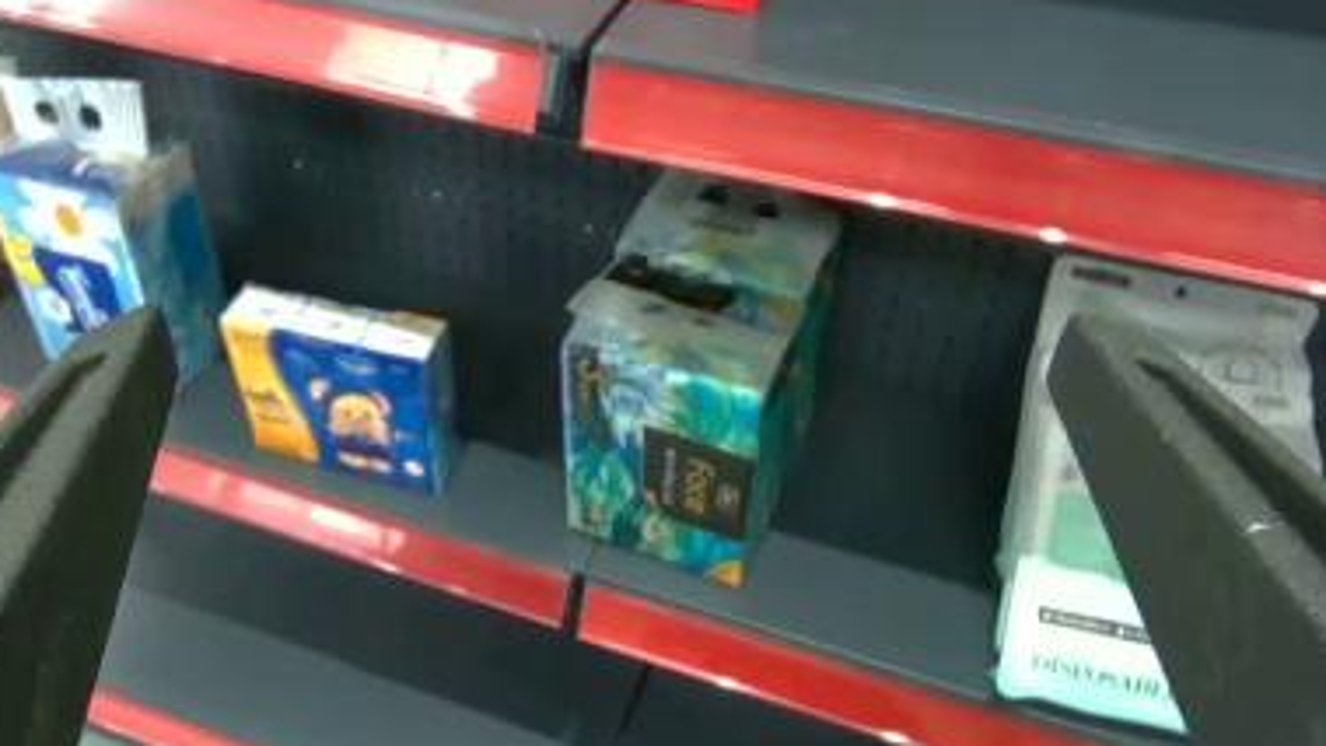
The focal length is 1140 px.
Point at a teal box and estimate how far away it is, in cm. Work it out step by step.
Pixel: (103, 225)
Edges: (20, 285), (209, 234)
Size in pixels = sqrt((209 - 20)^2 + (285 - 234)^2) = 196 px
Actual size: about 15.1 cm
Distance from the camera = focal length * actual size / size in pixels = 1140 * 15.1 / 196 = 87.8 cm
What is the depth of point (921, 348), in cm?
88.3
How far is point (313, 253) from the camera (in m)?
1.052
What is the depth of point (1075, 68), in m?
0.517
